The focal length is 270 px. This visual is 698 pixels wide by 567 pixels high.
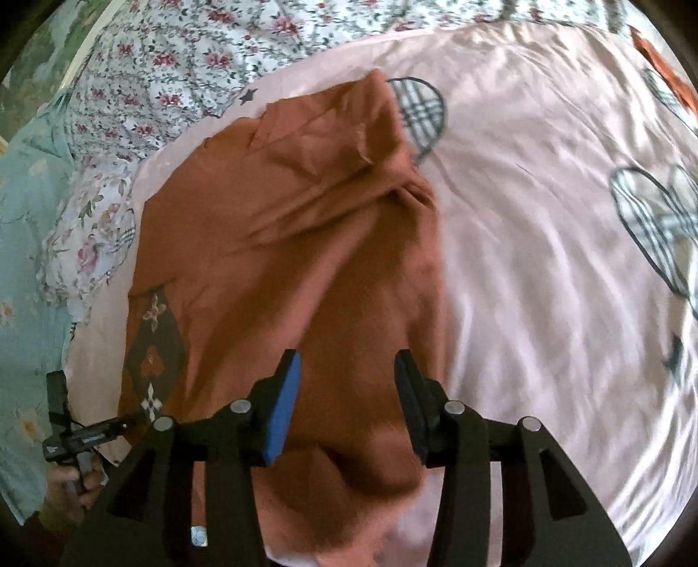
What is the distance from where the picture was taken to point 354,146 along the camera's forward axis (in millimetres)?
243

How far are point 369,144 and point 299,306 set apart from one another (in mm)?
177

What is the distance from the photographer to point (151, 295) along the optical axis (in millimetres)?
281

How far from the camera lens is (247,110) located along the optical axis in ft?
1.180

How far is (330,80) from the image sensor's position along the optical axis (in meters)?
0.319

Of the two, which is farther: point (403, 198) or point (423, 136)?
point (423, 136)

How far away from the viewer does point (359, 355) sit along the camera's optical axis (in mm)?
166

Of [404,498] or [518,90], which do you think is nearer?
[404,498]

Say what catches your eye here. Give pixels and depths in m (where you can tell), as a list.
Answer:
- floral quilt (174, 65)
- pink sheet (545, 244): 0.148 m
- rust-orange shirt (283, 244): 0.238 m

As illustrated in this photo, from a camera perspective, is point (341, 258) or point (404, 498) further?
point (341, 258)

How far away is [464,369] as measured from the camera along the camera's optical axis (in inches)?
5.60

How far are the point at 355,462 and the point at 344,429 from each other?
0.84 inches

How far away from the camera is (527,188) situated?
0.167 m

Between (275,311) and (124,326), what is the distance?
1.282ft

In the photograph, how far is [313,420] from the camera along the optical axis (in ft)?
0.515

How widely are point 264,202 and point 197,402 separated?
210 mm

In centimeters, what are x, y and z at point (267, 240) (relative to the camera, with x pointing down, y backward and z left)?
(-5.1, -24.4, 7.5)

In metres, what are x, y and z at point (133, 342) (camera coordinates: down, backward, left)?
(0.066, -0.289, 0.299)
